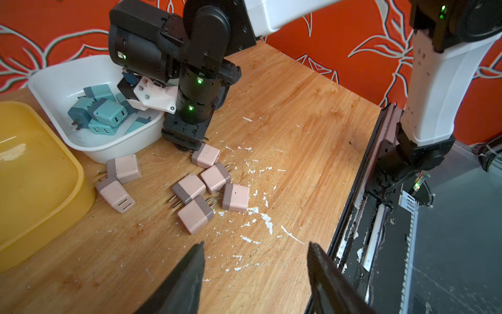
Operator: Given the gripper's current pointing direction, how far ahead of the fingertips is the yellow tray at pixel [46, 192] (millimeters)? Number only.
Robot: 164
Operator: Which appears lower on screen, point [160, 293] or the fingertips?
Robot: point [160, 293]
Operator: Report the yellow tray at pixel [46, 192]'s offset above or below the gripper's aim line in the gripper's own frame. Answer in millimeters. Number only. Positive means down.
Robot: 96
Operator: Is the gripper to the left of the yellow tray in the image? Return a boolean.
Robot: false
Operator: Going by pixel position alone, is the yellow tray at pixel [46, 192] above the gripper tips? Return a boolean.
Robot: true
